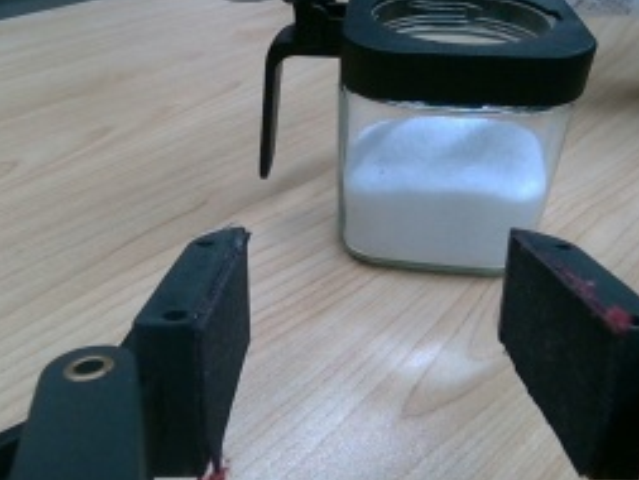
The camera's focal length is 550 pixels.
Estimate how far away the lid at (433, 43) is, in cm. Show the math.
Actual size ~ 6.9 cm
Endpoints: (344, 41), (594, 49)
Size in pixels = sqrt((594 - 344)**2 + (49 - 41)**2) = 250 px
Depth = focal length * actual size / size in pixels = 550 * 6.9 / 250 = 15.2 cm
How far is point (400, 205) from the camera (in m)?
0.184
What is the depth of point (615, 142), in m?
0.275
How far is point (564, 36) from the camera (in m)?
0.157
